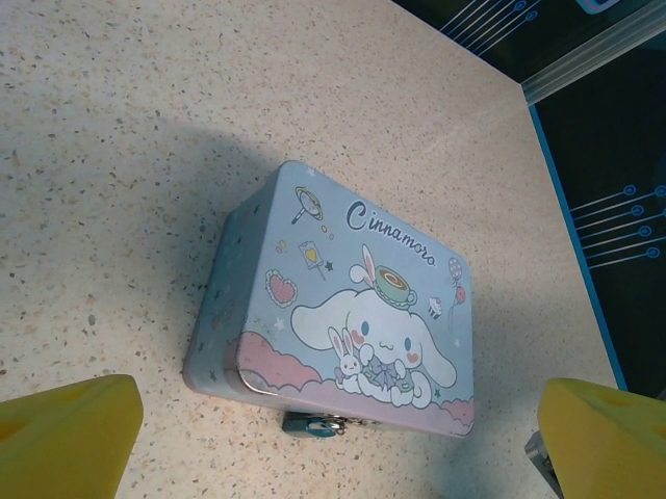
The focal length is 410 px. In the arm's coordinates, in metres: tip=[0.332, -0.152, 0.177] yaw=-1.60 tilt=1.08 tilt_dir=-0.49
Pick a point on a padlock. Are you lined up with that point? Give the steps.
Padlock: pixel (312, 422)
Spot straight below the gripper: (136, 416)
Error right in the image ≈ 0.092 m
Error up in the image ≈ 0.000 m
Image right, in the arm's axes = (cos(yaw), sin(yaw)) = (cos(-1.60), sin(-1.60)) = (-0.029, -1.000)
Image up, in the arm's axes = (-sin(yaw), cos(yaw)) = (1.000, -0.029)
Move = error right × image right + error up × image up = 0.092 × (-0.029, -1.000) + 0.000 × (1.000, -0.029) = (-0.003, -0.092) m
Goal = tip + move = (0.332, -0.152) + (-0.003, -0.092) = (0.329, -0.244) m
Length of the move = √((-0.003)² + (-0.092)²) = 0.092 m
Lined up (within 0.02 m)? 0.092 ≥ 0.02, so no
